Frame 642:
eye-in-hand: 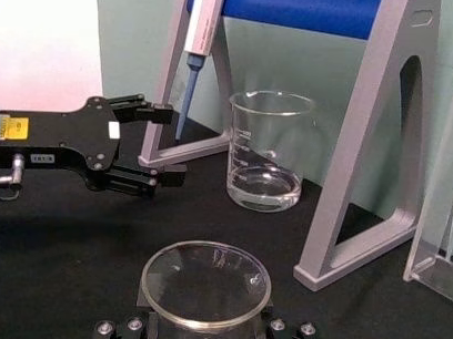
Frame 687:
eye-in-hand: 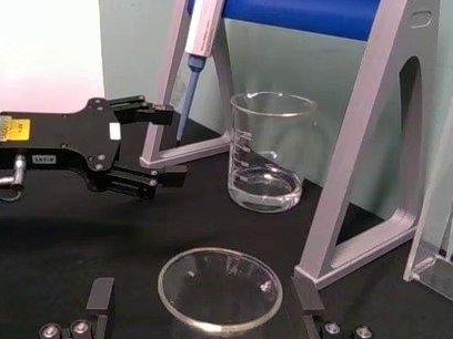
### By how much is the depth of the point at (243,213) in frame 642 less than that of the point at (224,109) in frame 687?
16.0 centimeters

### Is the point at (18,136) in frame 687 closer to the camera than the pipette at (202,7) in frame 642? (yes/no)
Yes

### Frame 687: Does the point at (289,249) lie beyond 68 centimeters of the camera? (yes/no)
No

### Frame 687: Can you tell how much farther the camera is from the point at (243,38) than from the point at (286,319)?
27.8 centimeters

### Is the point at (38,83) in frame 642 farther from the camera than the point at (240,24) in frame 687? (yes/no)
Yes

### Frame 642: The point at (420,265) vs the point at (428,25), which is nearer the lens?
The point at (428,25)

